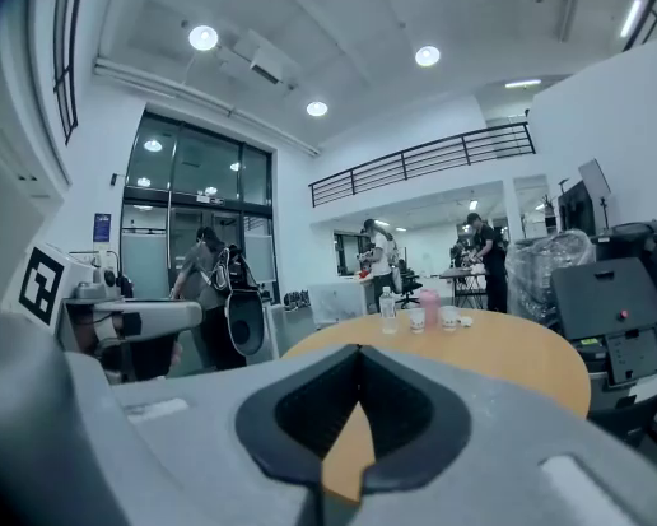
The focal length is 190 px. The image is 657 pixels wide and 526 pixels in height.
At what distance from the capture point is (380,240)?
249.5 centimetres

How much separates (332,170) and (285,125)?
74.27 inches

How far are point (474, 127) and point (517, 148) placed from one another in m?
1.137

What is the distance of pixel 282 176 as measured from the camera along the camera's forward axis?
499.6 cm

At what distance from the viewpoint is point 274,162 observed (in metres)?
4.947

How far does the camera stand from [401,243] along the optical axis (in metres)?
7.340

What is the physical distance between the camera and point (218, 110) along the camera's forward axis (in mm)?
3456

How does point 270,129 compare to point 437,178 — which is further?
point 270,129

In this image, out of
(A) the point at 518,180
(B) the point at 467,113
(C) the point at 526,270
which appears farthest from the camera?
(B) the point at 467,113

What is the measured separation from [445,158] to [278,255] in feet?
15.621

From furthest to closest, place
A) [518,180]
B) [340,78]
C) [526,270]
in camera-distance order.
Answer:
[340,78] > [518,180] > [526,270]

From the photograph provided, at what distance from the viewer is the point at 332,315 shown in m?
2.911

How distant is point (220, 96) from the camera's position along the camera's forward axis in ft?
11.015

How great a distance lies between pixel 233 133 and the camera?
399.4 centimetres

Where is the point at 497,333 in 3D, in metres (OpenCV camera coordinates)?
(0.610, 0.278, 0.534)

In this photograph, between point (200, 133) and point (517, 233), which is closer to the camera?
point (517, 233)

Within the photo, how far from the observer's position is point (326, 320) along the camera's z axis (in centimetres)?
299.9

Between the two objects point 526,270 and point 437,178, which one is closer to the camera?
point 526,270

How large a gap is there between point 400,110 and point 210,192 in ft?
16.876

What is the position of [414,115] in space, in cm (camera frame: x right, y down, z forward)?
(214.7, -390.0, 388.9)

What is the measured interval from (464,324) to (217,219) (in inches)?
185.86

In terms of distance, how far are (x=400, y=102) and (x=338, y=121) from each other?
1.902 meters

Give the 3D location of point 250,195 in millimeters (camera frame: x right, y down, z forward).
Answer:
(-2076, -1714, 4771)
